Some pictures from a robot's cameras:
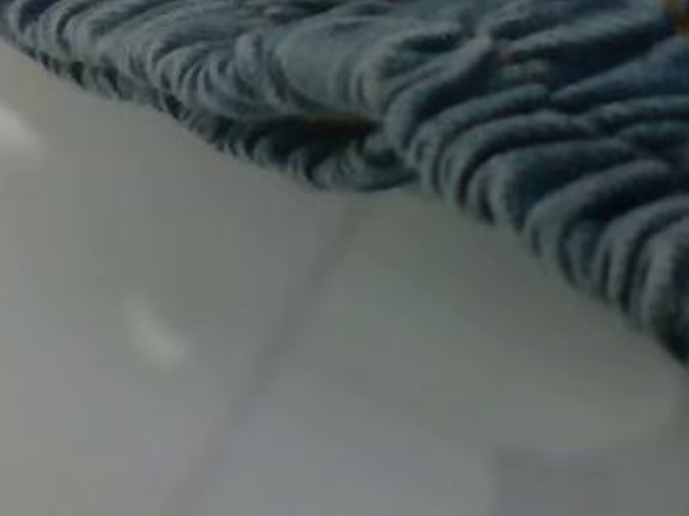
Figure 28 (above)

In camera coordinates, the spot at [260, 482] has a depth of 27.9 centimetres.
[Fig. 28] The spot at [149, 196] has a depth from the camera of 27.2 centimetres.
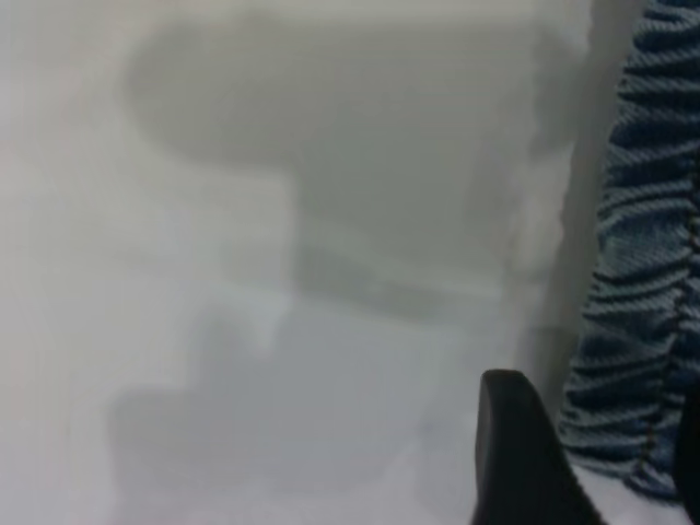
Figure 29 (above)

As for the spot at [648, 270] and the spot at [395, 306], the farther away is the spot at [395, 306].
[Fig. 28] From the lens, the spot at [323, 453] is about 28.2 centimetres away.
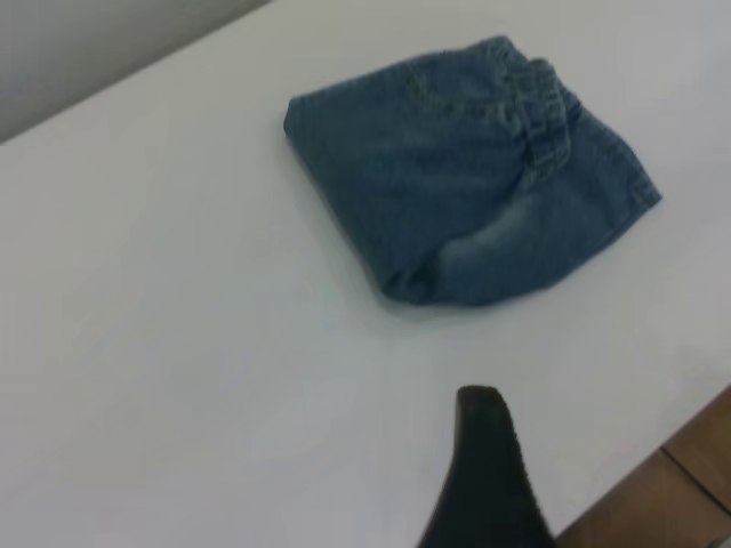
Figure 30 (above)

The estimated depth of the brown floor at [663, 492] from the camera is 123.3 centimetres.
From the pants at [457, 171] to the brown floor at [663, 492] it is 89.2 centimetres.
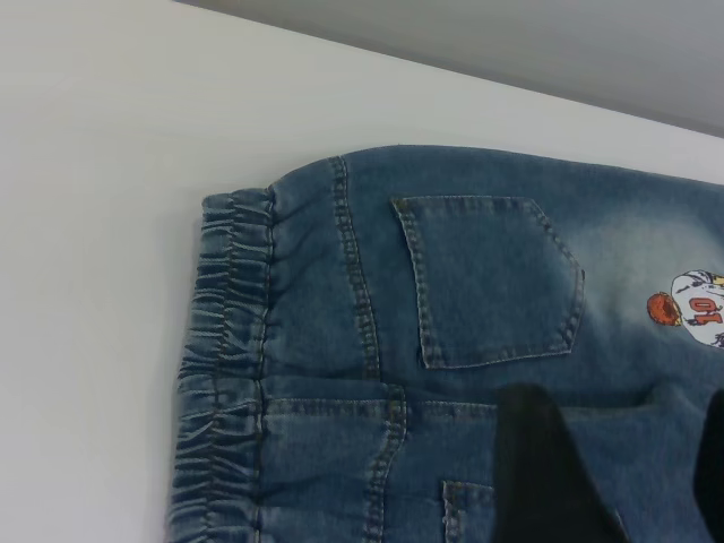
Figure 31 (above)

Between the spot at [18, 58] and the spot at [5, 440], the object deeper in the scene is the spot at [18, 58].
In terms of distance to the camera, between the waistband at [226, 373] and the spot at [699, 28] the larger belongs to the spot at [699, 28].
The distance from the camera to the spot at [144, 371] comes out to 37.0 centimetres.
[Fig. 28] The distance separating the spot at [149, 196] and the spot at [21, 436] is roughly 5.7 centimetres.
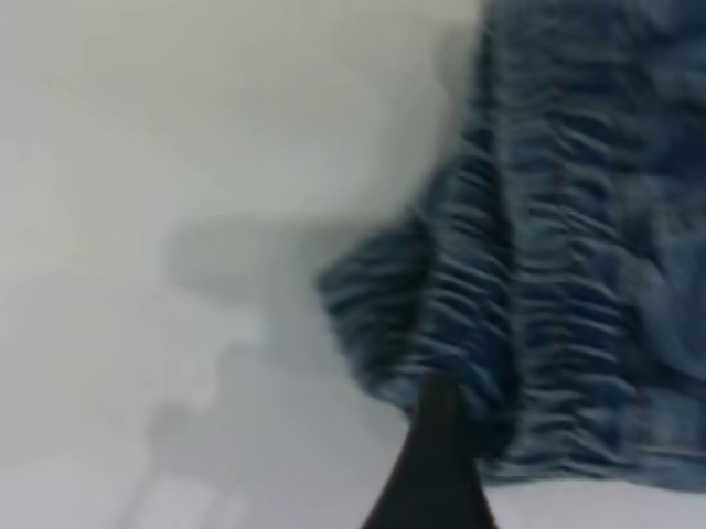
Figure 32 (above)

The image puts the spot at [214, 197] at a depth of 24.8 centimetres.
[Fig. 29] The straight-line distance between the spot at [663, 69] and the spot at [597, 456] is 7.6 centimetres.
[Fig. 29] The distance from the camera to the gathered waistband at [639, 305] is 12.8 centimetres.
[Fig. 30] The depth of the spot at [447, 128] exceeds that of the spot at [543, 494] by 52.6 centimetres.
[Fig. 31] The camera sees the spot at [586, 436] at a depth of 39.9 centimetres.
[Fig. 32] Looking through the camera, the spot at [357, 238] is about 25.2 centimetres away.
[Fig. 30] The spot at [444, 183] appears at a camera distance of 60.0 centimetres.
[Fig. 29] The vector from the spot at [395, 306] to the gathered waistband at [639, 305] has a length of 5.0 centimetres.
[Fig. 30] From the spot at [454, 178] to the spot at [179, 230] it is 24.6 centimetres.
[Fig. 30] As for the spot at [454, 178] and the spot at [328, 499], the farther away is the spot at [454, 178].
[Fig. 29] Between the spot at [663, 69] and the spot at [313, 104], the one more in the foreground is the spot at [663, 69].
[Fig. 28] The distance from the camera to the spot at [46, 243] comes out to 26.6 centimetres.
